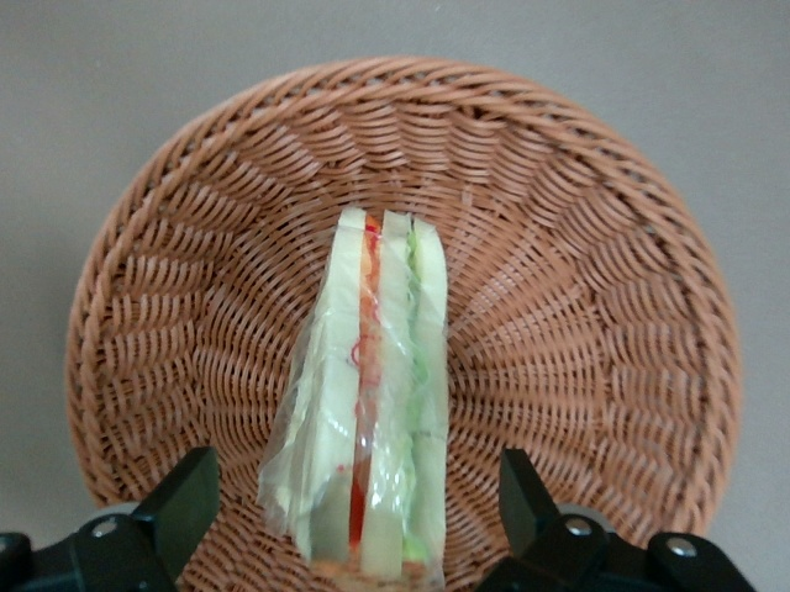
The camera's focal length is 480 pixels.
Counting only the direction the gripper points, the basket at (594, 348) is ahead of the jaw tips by 8 cm.
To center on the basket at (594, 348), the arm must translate right.
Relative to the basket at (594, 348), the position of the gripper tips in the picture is lower.
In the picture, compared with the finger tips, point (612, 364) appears higher.
